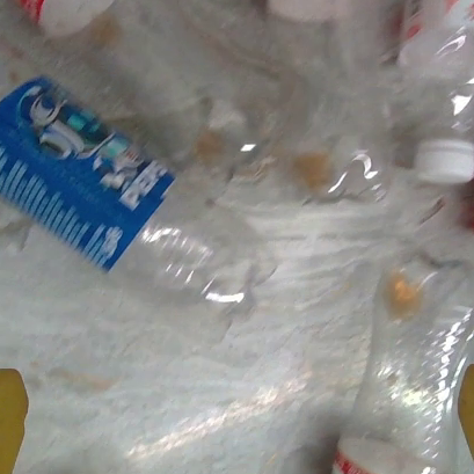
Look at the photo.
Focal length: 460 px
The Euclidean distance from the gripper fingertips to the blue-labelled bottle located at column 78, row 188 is 131 mm.
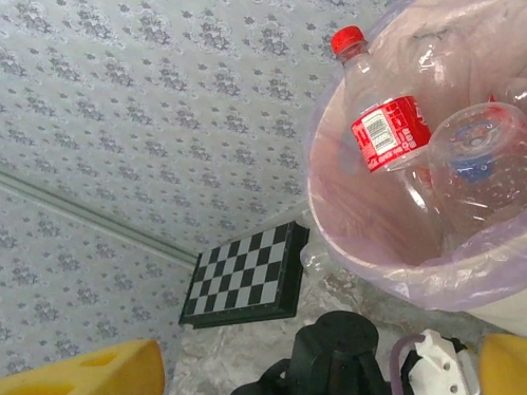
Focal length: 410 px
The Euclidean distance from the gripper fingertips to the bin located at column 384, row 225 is 244 mm.
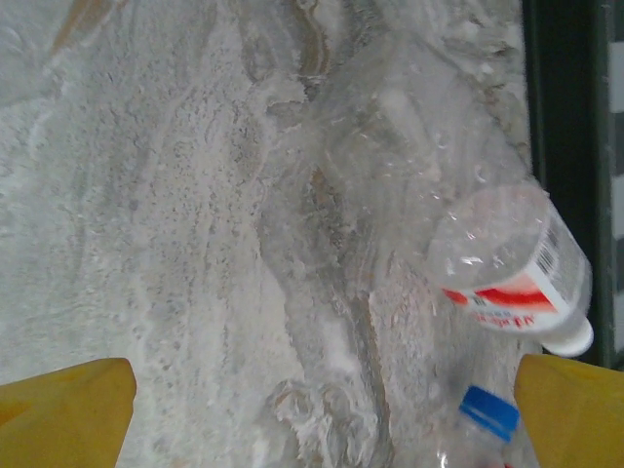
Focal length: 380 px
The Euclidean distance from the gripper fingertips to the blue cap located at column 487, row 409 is 165 mm.
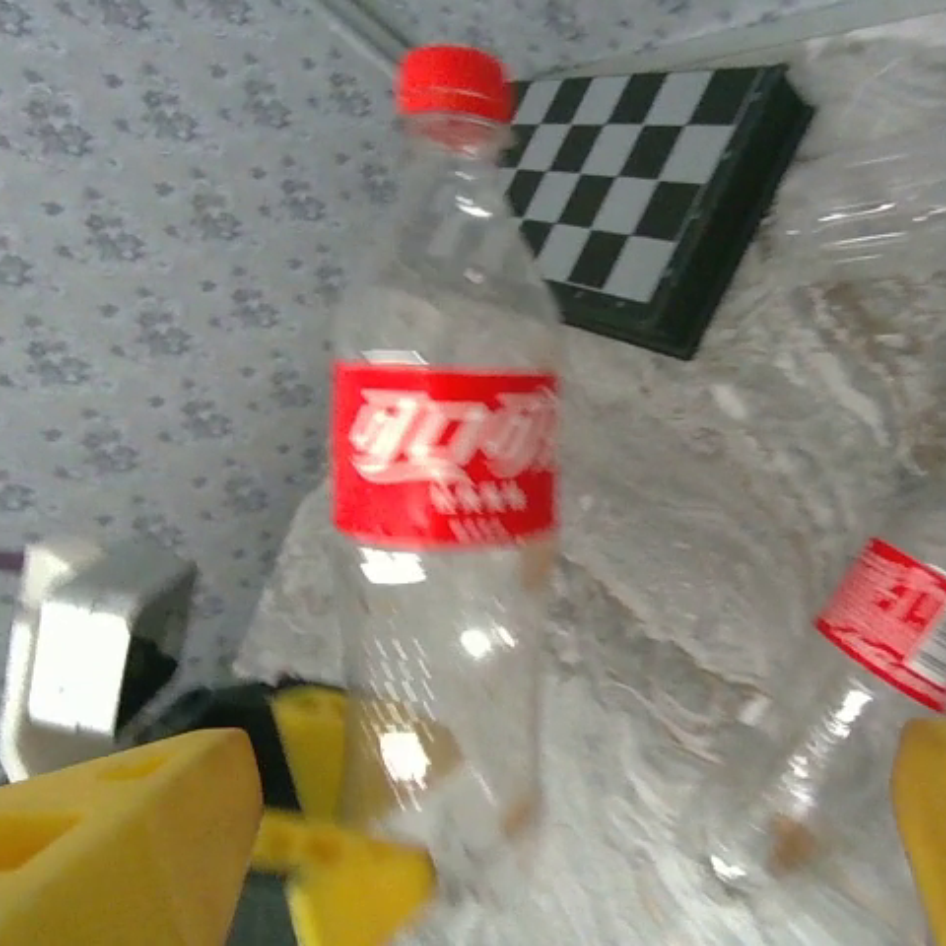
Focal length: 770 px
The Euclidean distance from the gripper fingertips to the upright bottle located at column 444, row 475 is 111 mm.
